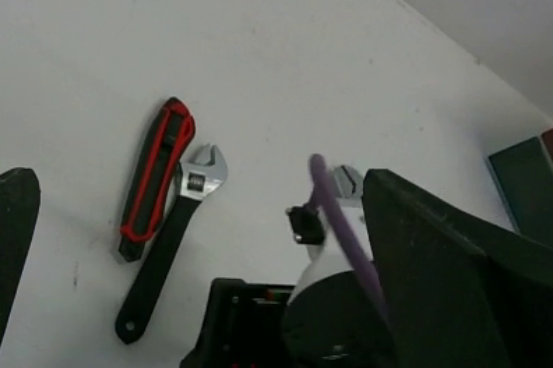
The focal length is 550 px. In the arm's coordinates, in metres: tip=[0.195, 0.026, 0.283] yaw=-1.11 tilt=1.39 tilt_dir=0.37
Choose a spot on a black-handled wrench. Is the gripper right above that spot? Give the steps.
Black-handled wrench: pixel (204, 174)
Spot straight below the gripper: (22, 316)
Error right in the picture ≈ 0.138 m
Error up in the picture ≈ 0.129 m
Picture right, in the arm's axes = (cos(yaw), sin(yaw)) = (cos(-1.11), sin(-1.11)) = (0.445, -0.896)
Picture up, in the arm's axes = (-sin(yaw), cos(yaw)) = (0.896, 0.445)
Move = error right × picture right + error up × picture up = 0.138 × (0.445, -0.896) + 0.129 × (0.896, 0.445) = (0.177, -0.066) m
Goal = tip + move = (0.195, 0.026) + (0.177, -0.066) = (0.372, -0.040) m
Distance to move = √(0.177² + (-0.066)²) = 0.189 m
Lined up (within 0.02 m)? 0.189 ≥ 0.02, so no
